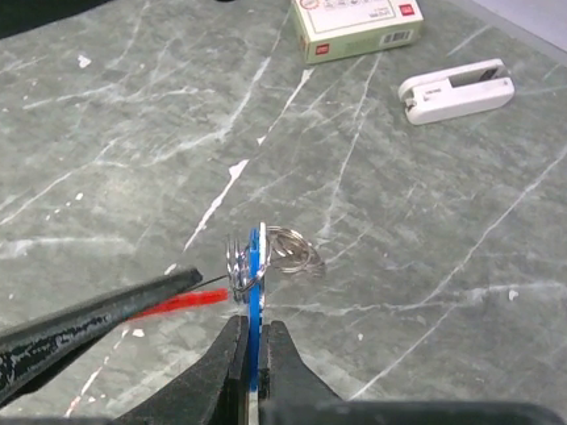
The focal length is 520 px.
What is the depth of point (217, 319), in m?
0.416
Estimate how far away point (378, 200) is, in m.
0.459
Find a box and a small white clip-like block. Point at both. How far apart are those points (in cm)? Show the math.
Box: pixel (372, 16), depth ≈ 47.1 cm
Small white clip-like block: pixel (463, 91), depth ≈ 46.7 cm
Offset in the image plane ≈ 10.8 cm
Depth offset = 47.1 − 46.7 = 0.4 cm
Straight-line distance = √(offset in the image plane² + depth offset²) = √(10.8² + 0.4²) = 10.8 cm
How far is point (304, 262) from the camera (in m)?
0.434
